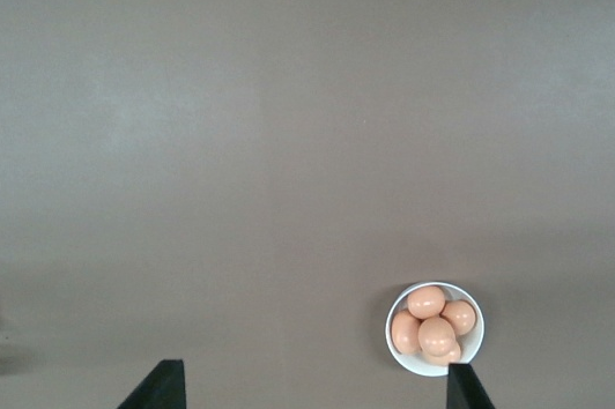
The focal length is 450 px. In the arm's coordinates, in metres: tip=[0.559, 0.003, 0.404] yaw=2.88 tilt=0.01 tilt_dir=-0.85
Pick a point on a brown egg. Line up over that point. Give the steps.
Brown egg: pixel (424, 303)
Going straight down, the gripper lands at: (341, 222)
Gap right in the picture ≈ 0.098 m
Gap up in the picture ≈ -0.090 m
Picture right, in the arm's axes = (cos(yaw), sin(yaw)) = (cos(2.88), sin(2.88)) = (-0.966, 0.259)
Picture up, in the arm's axes = (-sin(yaw), cos(yaw)) = (-0.259, -0.966)
Move = gap right * picture right + gap up * picture up = 0.098 * (-0.966, 0.259) + (-0.090) * (-0.259, -0.966) = (-0.071, 0.112) m
Goal = tip + move = (0.559, 0.003) + (-0.071, 0.112) = (0.488, 0.115) m
Length of the move = sqrt((-0.071)^2 + 0.112^2) = 0.133 m
Lined up to begin with (within 0.02 m)? 0.133 >= 0.02, so no
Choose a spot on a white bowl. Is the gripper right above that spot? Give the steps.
White bowl: pixel (471, 341)
Going straight down, the gripper lands at: (341, 222)
Gap right in the picture ≈ 0.155 m
Gap up in the picture ≈ -0.141 m
Picture right, in the arm's axes = (cos(yaw), sin(yaw)) = (cos(2.88), sin(2.88)) = (-0.966, 0.259)
Picture up, in the arm's axes = (-sin(yaw), cos(yaw)) = (-0.259, -0.966)
Move = gap right * picture right + gap up * picture up = 0.155 * (-0.966, 0.259) + (-0.141) * (-0.259, -0.966) = (-0.113, 0.176) m
Goal = tip + move = (0.559, 0.003) + (-0.113, 0.176) = (0.446, 0.179) m
Length of the move = sqrt((-0.113)^2 + 0.176^2) = 0.209 m
Lined up (within 0.02 m)? 0.209 >= 0.02, so no
